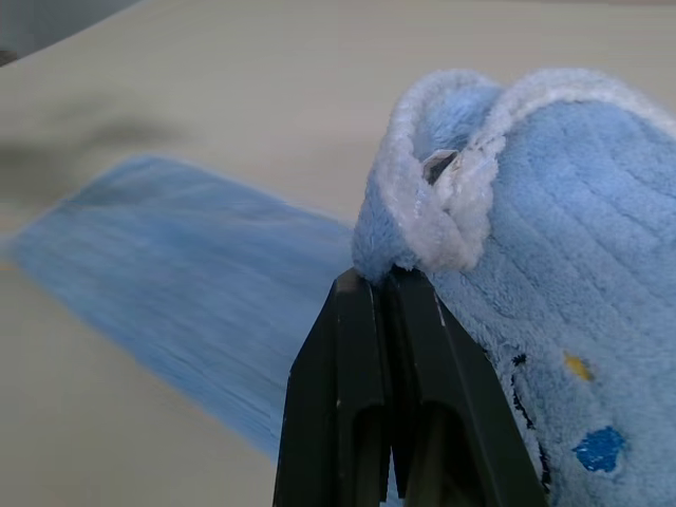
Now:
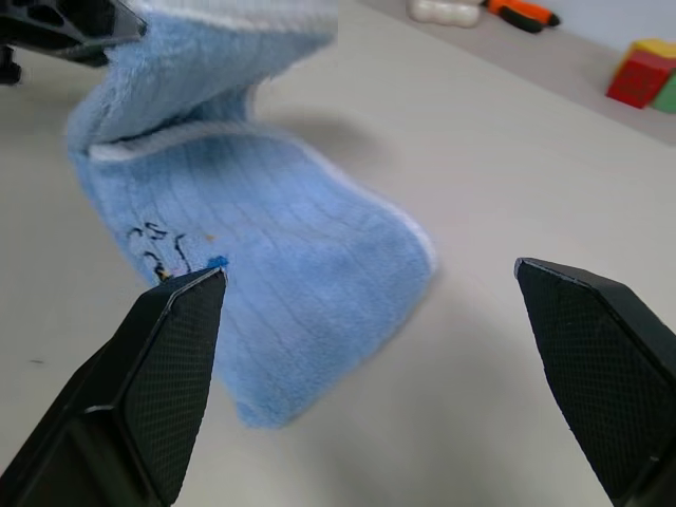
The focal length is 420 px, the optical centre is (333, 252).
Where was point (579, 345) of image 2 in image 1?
on the gripper
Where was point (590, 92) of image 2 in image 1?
out of view
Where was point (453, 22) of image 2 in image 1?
out of view
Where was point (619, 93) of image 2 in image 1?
out of view
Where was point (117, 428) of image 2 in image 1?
on the gripper
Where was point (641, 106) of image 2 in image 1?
out of view
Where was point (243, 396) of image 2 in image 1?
out of view
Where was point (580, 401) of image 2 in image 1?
on the gripper
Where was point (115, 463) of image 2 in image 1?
on the gripper
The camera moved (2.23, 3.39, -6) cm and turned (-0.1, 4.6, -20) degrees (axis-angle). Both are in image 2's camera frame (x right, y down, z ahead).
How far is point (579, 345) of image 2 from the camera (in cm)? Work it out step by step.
In image 1: it moves with the camera, so can't triangulate
Estimated depth: about 7.7 cm
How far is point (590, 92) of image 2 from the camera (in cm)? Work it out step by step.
In image 1: out of view, so can't triangulate
Estimated depth: about 42.7 cm
